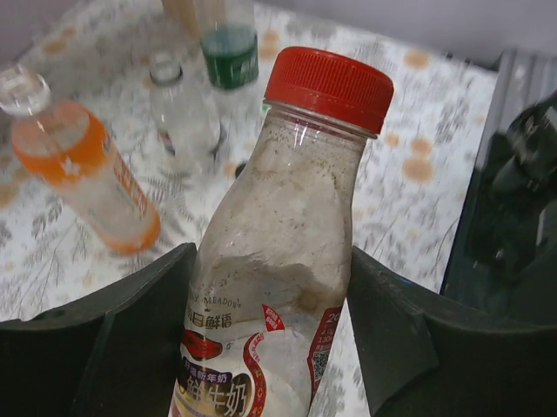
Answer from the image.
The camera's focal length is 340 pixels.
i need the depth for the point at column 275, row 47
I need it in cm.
around 55.7 cm
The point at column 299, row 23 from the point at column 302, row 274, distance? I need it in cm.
around 59.4 cm
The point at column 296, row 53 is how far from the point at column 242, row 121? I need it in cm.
around 39.5 cm
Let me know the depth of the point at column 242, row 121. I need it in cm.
around 48.0 cm
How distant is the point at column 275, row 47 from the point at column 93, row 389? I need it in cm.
around 57.9 cm
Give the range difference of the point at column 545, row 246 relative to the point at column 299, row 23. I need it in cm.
around -20.8 cm
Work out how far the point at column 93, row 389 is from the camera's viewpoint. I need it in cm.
around 6.6 cm
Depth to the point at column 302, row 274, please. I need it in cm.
around 10.7 cm
